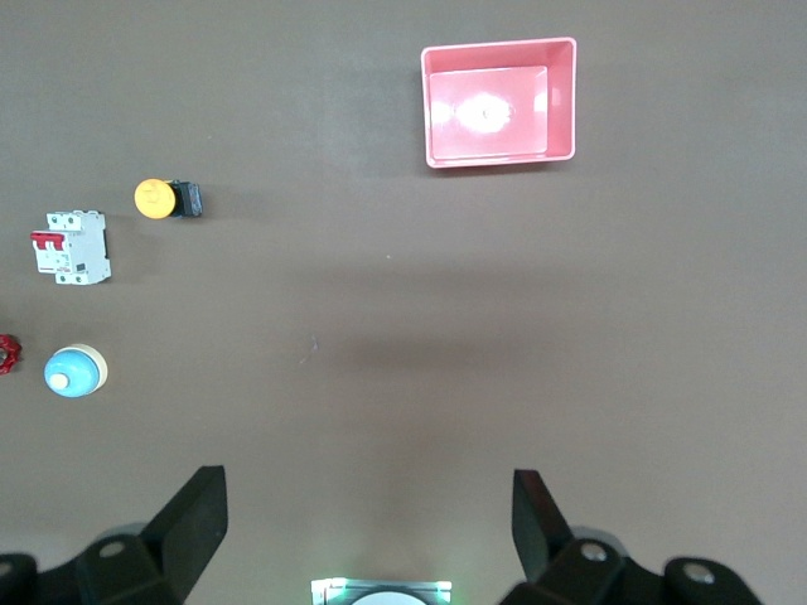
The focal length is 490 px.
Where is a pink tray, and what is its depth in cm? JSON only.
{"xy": [499, 97], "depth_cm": 52.5}
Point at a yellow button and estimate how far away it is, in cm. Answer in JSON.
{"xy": [155, 201], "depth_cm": 47.9}
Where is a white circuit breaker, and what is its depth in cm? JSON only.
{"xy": [71, 251], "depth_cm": 51.1}
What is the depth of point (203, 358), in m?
0.604
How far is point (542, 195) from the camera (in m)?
0.551
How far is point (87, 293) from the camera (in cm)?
58.6
